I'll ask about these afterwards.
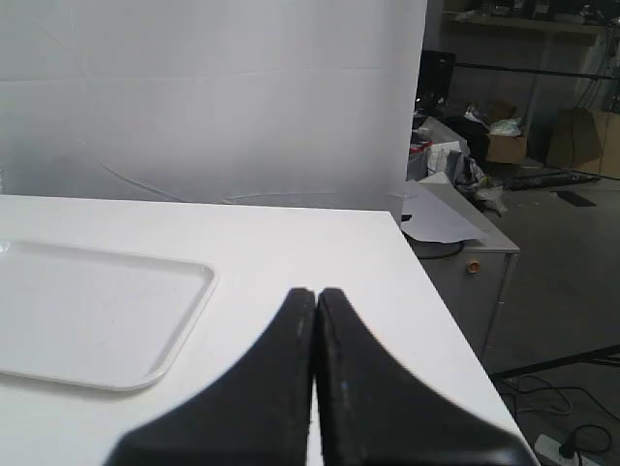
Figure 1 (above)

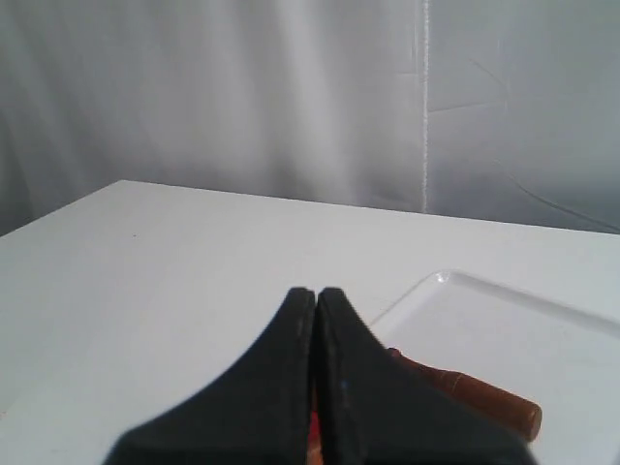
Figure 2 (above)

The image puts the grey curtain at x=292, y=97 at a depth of 91 cm.
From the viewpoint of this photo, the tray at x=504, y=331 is 51 cm away.
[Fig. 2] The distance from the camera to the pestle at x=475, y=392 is 41 cm.
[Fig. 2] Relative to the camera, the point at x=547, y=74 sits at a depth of 68 cm.
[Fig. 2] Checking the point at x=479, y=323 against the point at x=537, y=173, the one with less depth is the point at x=479, y=323.
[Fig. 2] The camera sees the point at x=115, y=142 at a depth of 126 cm.
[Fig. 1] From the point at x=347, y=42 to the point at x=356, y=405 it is 73 cm.
